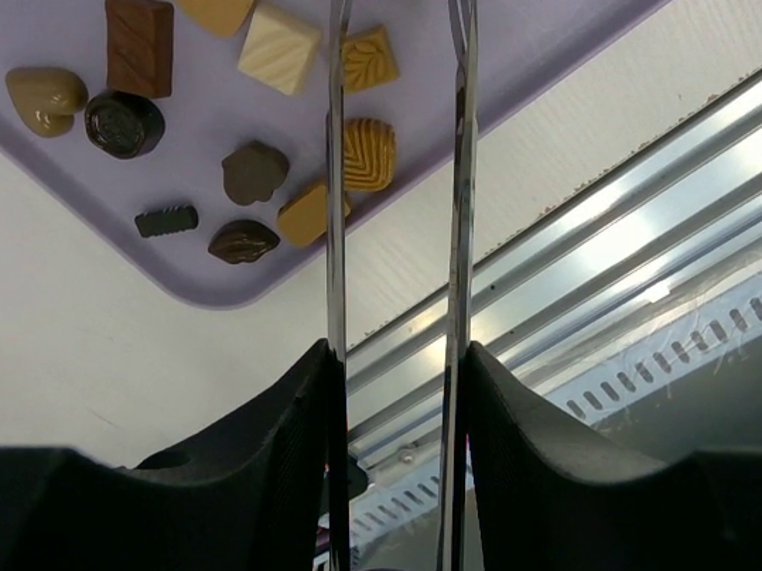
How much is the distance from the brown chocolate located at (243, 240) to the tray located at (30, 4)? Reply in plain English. The distance is about 11.9 cm.
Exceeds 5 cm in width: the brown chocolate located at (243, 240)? Nope.
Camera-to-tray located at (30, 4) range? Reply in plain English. Looks like 21.0 cm.
